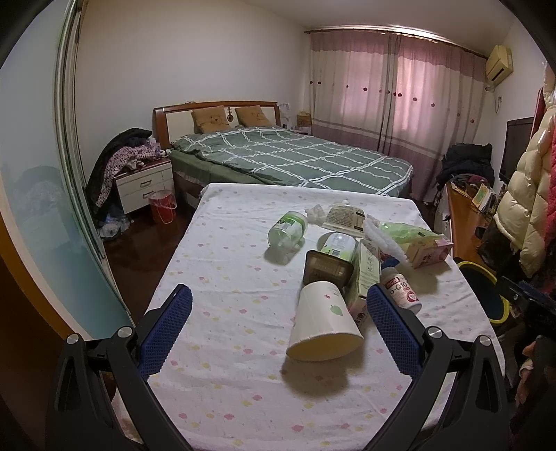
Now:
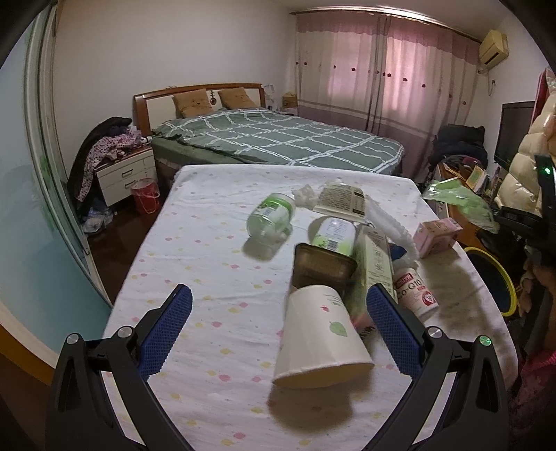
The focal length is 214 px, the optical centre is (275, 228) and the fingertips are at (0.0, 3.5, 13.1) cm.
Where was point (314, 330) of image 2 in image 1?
[318, 310]
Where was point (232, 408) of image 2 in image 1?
[253, 375]
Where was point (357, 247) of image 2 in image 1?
[355, 255]
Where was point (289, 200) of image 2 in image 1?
[302, 217]
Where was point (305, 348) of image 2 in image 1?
[312, 323]
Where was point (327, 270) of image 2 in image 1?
[330, 270]
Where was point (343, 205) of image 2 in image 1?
[346, 223]
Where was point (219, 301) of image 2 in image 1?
[245, 294]
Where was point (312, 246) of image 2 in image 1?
[320, 253]
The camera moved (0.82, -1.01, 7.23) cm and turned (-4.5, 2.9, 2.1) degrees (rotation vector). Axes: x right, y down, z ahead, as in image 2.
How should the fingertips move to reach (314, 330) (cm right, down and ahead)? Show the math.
Same point in image 1: (318, 310)
Lens distortion: small
With the camera's turn undone = (318, 310) rotated by (4.5, -2.9, -2.1) degrees = (308, 289)
Disparity in y = 289 - 330 = -41 px
Pixels from centre = 289 - 228 = 61 px
Depth = (focal length × move down - pixels from centre × move ahead) / disparity = (214 × (-1.01) - 61 × 7.23) / (-41) = (-216.14 - 441.03) / (-41) = -657.17 / (-41) = 16.0 cm
Right of the camera ≈ 3.1 cm
Down from the camera ≈ 8.4 cm
Offset = (right, down, depth) - fingertips = (3.1, 8.4, 16.0) - (0.0, 3.5, 13.1) = (3.1, 4.9, 2.9) cm
If I closed now, would that point be between the fingertips? no
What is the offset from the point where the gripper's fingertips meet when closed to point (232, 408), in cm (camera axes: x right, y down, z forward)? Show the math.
Same point in image 1: (253, 375)
Lens distortion: too large to triangulate
Estimated depth ≈ 13.6 cm
Right of the camera ≈ -3.8 cm
Down from the camera ≈ 16.0 cm
Offset = (right, down, depth) - fingertips = (-3.8, 16.0, 13.6) - (0.0, 3.5, 13.1) = (-3.8, 12.5, 0.5) cm
If I closed now, would that point be between the fingertips? no
